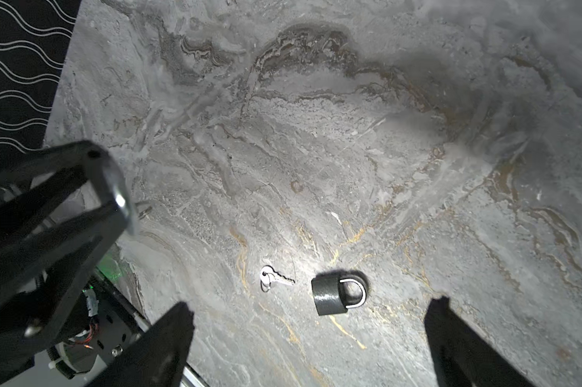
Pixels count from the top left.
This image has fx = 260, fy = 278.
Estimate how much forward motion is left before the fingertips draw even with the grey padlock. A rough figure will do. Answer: The axial distance from the jaws to the grey padlock is 11 cm.
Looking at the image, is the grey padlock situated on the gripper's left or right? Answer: The grey padlock lies to the gripper's right.
